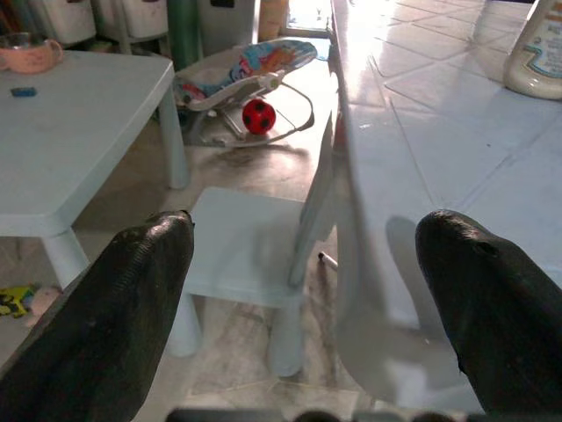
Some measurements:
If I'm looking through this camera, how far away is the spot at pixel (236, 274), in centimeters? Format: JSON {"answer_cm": 67.6}
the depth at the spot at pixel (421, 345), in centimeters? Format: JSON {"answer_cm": 10.5}
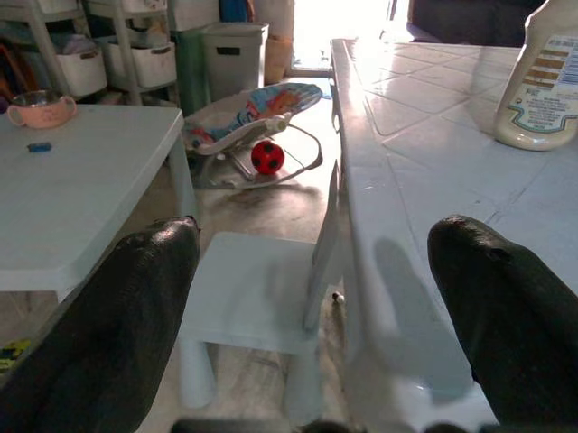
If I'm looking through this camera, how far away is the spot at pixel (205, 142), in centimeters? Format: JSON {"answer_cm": 139.1}
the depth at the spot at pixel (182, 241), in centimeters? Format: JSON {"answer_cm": 9.1}
